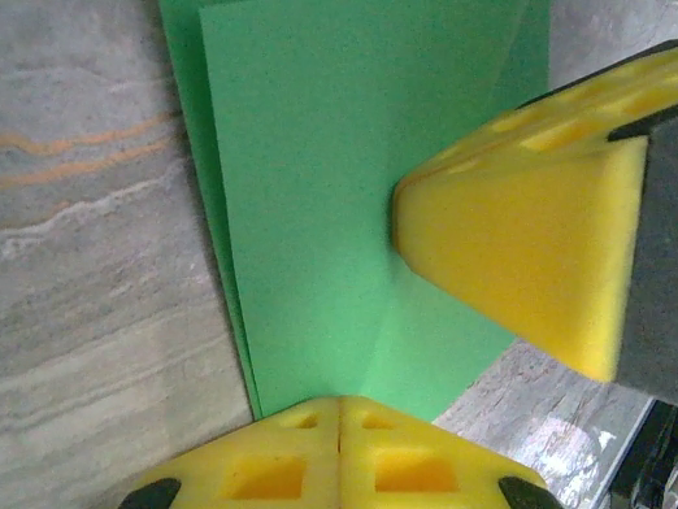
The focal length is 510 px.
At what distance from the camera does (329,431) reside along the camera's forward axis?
3.04 inches

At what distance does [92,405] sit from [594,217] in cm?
6.7

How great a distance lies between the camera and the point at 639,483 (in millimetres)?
292

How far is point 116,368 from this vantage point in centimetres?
6.3

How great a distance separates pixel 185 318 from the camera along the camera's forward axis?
0.07 metres

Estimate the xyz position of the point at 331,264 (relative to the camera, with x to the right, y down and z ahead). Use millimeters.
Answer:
(-1, 2, 85)

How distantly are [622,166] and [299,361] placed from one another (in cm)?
5.5

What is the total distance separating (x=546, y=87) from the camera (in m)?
0.12

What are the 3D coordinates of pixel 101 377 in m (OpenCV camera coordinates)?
(-0.029, 0.015, 0.062)

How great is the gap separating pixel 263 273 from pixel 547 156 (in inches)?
1.73

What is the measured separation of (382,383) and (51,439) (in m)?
0.06

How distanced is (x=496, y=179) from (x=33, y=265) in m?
0.06

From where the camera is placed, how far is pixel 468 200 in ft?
0.26

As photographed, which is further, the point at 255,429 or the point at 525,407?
the point at 525,407

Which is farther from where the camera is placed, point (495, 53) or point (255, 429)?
point (495, 53)

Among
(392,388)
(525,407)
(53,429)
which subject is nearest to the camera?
(53,429)

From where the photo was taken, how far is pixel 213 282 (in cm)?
7.1

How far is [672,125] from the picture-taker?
0.06 meters

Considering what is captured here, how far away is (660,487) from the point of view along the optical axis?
12.07 inches

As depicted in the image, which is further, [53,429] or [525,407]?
[525,407]

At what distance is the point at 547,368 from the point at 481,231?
112mm

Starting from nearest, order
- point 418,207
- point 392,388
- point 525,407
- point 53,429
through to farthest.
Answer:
point 53,429 → point 418,207 → point 392,388 → point 525,407

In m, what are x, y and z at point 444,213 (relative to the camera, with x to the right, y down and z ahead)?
(0.017, -0.007, 0.082)
